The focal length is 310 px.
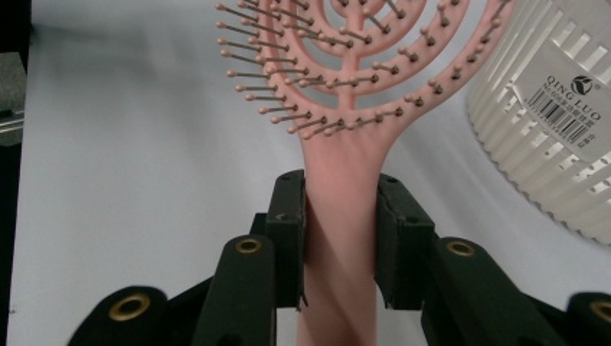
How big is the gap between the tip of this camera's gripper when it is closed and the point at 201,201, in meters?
0.089

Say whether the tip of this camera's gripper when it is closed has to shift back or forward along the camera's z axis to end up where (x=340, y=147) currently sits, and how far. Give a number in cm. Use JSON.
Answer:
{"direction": "back", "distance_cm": 2.6}

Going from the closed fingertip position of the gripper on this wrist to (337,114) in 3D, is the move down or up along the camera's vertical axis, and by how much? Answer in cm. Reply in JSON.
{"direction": "up", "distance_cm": 2.2}

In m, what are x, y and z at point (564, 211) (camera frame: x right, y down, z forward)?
(0.133, 0.020, 0.159)

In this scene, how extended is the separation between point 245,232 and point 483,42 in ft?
0.432

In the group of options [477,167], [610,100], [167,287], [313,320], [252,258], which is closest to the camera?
[252,258]

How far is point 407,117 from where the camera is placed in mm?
80

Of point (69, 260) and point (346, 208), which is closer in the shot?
point (346, 208)

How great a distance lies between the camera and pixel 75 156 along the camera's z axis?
0.185m

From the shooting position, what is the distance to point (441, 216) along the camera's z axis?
0.169m

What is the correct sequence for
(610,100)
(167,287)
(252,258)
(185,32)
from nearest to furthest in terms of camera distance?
(252,258)
(610,100)
(167,287)
(185,32)

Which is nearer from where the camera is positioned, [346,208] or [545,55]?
[346,208]

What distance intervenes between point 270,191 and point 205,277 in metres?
0.055

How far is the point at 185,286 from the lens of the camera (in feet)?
0.483

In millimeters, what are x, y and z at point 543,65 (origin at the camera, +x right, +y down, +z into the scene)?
(106, -48, 138)

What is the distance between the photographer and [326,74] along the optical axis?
3.41 inches

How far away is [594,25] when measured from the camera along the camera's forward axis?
0.379 feet

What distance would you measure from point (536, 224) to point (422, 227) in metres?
0.138

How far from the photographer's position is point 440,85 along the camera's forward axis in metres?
0.073

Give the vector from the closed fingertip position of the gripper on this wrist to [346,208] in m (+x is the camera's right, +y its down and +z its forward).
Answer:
(0.003, 0.003, -0.026)

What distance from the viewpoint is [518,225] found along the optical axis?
167 millimetres

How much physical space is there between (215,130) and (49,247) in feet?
0.343

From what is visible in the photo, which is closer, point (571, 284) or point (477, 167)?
point (571, 284)

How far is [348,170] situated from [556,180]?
12.9cm

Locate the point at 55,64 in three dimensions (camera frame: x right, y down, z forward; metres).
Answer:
(-0.182, -0.079, 0.226)

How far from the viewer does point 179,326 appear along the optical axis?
2.42 inches

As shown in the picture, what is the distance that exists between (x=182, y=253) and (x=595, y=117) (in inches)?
7.51
